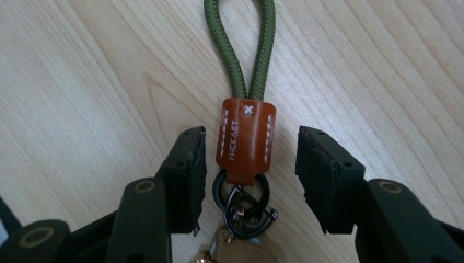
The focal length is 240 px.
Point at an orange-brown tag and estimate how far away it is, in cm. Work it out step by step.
Pixel: (244, 150)
Endpoints: (239, 184), (251, 100)
Span in pixels = √((251 - 239)² + (184 - 100)²) = 85 px
True span ≈ 3.9 cm
Distance from the camera = focal length × true span / span in pixels = 240 × 3.9 / 85 = 11.0 cm
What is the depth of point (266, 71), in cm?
11.5
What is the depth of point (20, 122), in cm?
12.3
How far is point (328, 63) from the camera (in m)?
0.118
